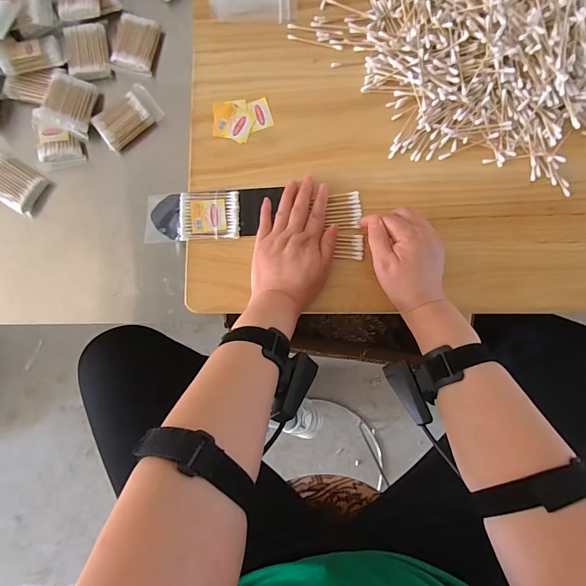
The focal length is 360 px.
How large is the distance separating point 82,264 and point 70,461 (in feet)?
2.333

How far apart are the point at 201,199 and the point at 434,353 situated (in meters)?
0.324

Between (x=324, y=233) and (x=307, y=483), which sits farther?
(x=307, y=483)

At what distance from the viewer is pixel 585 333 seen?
1.614 ft

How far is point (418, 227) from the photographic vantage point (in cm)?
38.4

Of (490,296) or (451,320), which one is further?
(490,296)

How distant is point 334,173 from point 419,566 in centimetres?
44.6

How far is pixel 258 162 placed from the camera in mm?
459

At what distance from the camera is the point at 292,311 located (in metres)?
0.385

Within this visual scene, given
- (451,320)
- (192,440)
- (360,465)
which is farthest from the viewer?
(360,465)

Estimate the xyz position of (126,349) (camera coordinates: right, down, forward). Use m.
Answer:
(-0.247, 0.083, 0.527)

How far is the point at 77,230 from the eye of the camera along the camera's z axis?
518mm

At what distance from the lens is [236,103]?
0.463 m

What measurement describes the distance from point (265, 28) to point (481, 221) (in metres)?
0.372

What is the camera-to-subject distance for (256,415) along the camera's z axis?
290 mm

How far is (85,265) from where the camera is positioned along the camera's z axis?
513 mm

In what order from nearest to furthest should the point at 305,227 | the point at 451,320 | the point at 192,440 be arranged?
the point at 192,440 → the point at 451,320 → the point at 305,227

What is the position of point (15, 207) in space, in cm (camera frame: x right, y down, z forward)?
(-39.4, -12.1, 50.5)

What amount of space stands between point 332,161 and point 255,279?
0.597ft

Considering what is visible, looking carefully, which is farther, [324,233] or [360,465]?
[360,465]

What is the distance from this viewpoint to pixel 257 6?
465mm

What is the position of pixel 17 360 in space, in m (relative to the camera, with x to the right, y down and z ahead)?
(-0.776, 0.189, 1.002)

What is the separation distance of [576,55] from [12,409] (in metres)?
1.347
